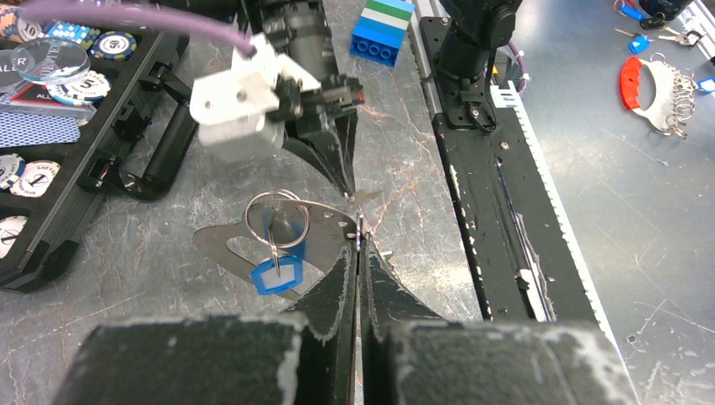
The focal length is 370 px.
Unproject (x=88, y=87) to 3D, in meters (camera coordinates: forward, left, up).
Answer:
(0.345, 0.262, 0.111)

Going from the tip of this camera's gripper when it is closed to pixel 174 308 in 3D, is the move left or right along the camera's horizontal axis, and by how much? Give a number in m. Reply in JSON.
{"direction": "left", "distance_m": 0.166}

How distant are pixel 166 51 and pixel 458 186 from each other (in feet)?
1.17

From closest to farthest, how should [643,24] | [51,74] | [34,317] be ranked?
1. [34,317]
2. [51,74]
3. [643,24]

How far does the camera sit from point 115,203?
0.35 meters

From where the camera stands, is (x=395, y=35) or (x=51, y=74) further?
(x=395, y=35)

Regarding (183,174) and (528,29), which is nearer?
(183,174)

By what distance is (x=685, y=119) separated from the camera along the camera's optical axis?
52.4 centimetres

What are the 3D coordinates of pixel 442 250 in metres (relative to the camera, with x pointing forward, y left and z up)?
(0.384, -0.083, -0.049)

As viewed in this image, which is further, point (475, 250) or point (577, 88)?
point (577, 88)

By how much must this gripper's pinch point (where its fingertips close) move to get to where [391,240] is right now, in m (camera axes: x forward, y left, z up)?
(0.231, -0.031, -0.019)

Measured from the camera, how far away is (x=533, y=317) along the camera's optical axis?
14.41 inches

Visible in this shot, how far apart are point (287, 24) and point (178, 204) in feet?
0.71

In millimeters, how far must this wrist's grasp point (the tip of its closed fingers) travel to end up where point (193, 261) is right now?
251

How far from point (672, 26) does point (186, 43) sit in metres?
0.78

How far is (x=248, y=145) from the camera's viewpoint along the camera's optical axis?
7.89 inches

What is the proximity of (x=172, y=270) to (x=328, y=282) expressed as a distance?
289 mm

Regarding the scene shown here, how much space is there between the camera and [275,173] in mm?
395

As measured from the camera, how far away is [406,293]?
3.71 inches

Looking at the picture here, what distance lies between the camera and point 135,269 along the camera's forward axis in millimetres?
331

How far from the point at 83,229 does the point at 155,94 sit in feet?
0.51

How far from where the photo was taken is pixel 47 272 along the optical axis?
11.28 inches

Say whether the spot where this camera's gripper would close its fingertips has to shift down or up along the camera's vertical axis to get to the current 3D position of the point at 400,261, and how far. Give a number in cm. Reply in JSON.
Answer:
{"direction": "down", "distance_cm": 4.0}

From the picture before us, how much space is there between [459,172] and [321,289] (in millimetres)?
361

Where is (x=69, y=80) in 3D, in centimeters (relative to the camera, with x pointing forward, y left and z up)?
(34.0, 27.6, 11.6)

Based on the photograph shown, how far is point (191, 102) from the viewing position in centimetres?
19.9

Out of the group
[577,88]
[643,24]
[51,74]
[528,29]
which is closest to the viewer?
[51,74]
